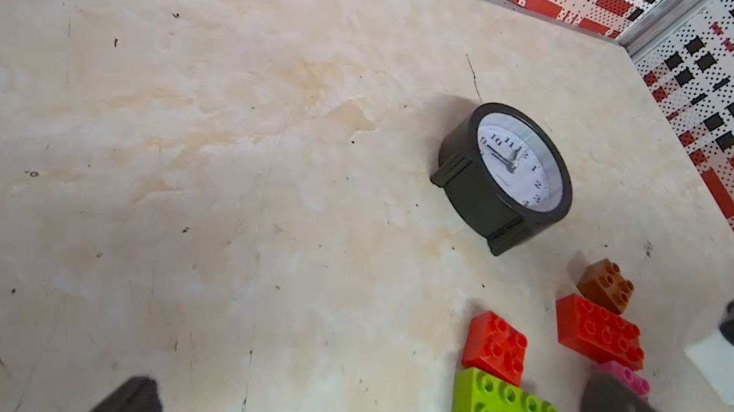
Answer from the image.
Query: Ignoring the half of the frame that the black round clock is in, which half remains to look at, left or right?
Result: Left
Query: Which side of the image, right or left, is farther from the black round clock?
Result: Left
